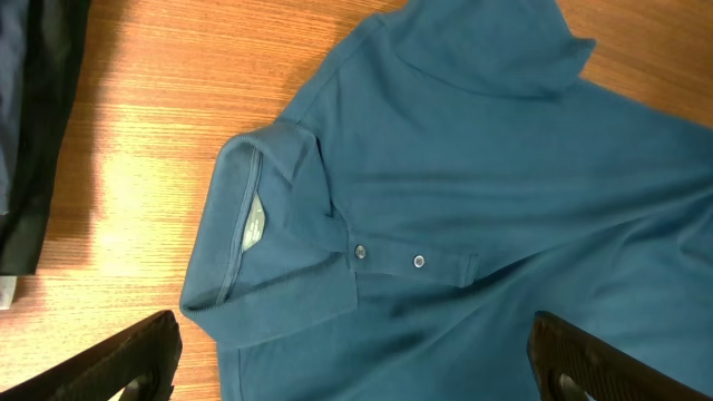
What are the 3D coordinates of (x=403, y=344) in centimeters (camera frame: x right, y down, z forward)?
(4.4, 13.5, 33.9)

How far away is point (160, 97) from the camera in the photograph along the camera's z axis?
0.295m

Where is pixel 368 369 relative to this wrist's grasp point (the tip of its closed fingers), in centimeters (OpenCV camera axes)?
(1.1, 11.9, 23.2)

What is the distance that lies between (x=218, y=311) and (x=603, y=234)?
415 mm

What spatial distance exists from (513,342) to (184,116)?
0.383 m

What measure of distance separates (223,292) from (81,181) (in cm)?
14.0

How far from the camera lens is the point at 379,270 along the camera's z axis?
1.092 ft

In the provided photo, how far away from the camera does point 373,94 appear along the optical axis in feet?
1.094

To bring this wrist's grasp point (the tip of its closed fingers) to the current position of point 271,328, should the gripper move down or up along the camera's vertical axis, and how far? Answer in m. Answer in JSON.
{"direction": "down", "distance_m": 0.073}

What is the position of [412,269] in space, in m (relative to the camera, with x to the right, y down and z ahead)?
(0.052, 0.064, 0.342)

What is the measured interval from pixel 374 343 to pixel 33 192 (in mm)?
284

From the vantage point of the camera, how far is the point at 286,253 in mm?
308

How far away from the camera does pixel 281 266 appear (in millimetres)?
309

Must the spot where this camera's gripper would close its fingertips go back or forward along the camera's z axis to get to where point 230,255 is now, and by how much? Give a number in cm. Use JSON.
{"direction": "forward", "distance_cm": 19.6}

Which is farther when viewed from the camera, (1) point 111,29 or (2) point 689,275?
(2) point 689,275

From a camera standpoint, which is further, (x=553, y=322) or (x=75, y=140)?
(x=75, y=140)

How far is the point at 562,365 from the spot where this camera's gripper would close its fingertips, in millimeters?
49

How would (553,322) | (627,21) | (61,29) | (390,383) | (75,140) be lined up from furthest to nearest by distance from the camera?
(627,21)
(390,383)
(75,140)
(61,29)
(553,322)

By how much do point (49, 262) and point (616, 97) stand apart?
0.584m

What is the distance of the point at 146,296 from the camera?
0.289 m

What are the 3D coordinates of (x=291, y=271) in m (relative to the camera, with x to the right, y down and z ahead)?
(-0.057, 0.060, 0.312)

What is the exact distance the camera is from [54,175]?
0.254m

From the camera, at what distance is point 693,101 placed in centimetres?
46.4

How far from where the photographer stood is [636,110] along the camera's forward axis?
43.0 cm

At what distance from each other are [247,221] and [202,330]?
0.100 m

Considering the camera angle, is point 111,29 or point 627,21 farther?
point 627,21

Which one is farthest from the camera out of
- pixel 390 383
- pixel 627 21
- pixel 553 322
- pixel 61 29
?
pixel 627 21
